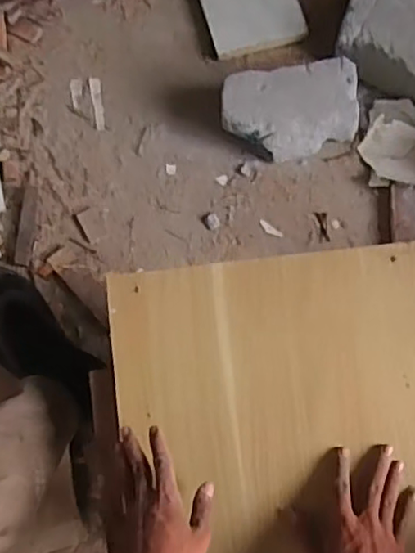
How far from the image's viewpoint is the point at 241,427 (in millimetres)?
646

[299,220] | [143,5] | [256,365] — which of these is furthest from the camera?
[143,5]

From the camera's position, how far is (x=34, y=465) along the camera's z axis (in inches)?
25.59

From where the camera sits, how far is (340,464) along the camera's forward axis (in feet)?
2.012

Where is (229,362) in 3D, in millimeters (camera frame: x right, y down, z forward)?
(25, 98, 672)

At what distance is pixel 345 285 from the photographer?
2.248 ft

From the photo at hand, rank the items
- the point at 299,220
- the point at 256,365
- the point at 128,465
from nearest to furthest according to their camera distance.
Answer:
1. the point at 128,465
2. the point at 256,365
3. the point at 299,220

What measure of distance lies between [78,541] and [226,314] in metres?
0.418

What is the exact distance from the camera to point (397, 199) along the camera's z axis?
0.962 m

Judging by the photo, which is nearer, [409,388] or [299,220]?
[409,388]

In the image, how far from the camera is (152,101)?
1050mm

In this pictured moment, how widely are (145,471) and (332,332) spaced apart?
254 mm

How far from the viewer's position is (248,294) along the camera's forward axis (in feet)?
2.255

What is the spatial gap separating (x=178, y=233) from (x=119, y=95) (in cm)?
25.2

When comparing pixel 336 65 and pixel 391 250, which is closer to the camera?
pixel 391 250

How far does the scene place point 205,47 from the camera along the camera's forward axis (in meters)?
1.070

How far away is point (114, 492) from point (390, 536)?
0.281 metres

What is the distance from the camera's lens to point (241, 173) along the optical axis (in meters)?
1.006

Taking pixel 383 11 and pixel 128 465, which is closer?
pixel 128 465

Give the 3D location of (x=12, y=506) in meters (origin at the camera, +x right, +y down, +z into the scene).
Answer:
(-0.198, 0.235, 0.602)

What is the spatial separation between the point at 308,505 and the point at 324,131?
585 millimetres

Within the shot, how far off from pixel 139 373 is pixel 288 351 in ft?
0.547

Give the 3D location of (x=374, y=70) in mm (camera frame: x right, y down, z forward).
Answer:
(260, -306, 1003)
